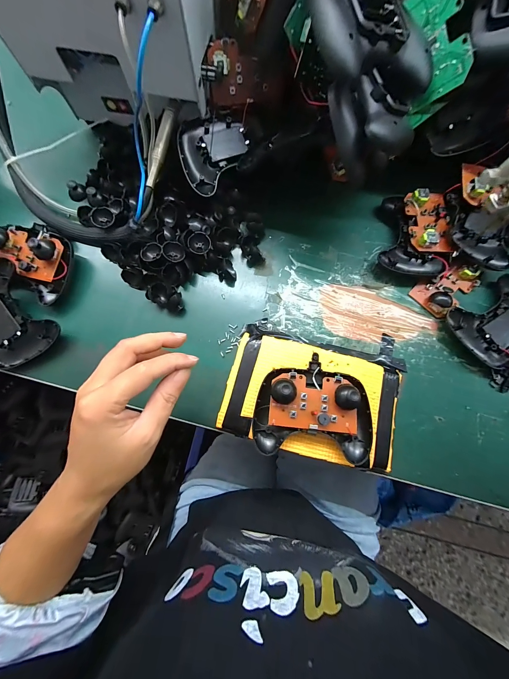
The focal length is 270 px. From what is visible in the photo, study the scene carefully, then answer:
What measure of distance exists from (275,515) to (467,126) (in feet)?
1.76

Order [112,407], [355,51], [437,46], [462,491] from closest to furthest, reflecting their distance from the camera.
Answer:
[112,407] < [355,51] < [437,46] < [462,491]

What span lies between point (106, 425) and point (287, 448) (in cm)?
18.4

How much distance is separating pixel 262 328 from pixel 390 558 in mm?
1119

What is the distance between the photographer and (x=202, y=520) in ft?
1.14

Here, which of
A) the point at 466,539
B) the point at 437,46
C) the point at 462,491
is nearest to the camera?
the point at 437,46

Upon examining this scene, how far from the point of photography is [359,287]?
354 millimetres

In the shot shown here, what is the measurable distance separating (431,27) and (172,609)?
0.54 meters

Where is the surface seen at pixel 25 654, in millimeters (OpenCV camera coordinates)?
(-168, 231, 199)

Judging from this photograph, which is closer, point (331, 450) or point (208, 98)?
point (331, 450)

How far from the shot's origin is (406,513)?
644 millimetres

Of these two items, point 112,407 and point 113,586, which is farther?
point 113,586

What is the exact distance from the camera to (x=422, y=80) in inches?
9.47

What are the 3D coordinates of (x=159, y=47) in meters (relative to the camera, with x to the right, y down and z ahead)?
(-0.090, -0.278, 0.249)

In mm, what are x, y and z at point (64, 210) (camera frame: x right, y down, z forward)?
(-277, -189, 386)

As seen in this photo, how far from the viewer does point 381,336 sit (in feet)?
1.11

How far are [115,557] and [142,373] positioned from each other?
19.8 centimetres

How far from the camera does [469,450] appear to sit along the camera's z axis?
310 millimetres

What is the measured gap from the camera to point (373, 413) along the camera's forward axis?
0.982 feet

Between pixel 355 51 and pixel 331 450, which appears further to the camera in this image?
pixel 331 450

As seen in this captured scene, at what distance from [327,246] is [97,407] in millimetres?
331

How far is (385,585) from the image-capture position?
0.679 feet

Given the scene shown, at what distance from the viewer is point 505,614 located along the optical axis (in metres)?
0.91
